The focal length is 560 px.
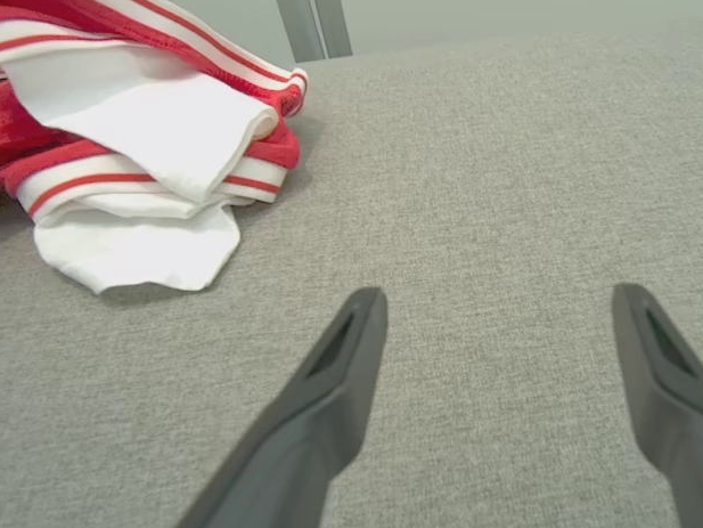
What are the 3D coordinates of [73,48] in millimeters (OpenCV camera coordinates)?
(-112, -89, 256)

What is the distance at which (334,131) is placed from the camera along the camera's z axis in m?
0.323

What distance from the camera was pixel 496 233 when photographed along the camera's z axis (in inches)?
9.17

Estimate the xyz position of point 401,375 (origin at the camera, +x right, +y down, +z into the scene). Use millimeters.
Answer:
(17, 38, 193)

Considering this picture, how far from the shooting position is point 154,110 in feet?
0.859

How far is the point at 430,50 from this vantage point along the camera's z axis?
0.424 m

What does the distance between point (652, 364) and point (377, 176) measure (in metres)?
0.213

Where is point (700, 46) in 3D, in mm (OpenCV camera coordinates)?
(241, -154, 349)

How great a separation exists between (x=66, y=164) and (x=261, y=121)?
0.080 m

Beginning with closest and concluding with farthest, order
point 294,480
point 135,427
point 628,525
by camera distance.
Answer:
point 294,480, point 628,525, point 135,427

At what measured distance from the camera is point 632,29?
1.290 ft

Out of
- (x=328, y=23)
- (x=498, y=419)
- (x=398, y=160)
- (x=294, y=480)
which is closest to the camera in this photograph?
(x=294, y=480)

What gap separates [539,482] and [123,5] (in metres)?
0.254

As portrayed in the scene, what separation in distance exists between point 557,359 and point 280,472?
0.443 ft

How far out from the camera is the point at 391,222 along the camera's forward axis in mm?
251

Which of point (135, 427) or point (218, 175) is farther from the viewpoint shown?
point (218, 175)

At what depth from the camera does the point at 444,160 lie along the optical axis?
0.280m

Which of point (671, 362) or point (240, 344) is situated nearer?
point (671, 362)

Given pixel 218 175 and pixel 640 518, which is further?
pixel 218 175

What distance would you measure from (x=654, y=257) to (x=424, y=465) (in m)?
0.122

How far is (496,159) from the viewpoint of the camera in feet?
0.899

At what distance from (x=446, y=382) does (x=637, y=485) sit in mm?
67

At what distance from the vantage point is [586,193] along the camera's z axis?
0.788ft
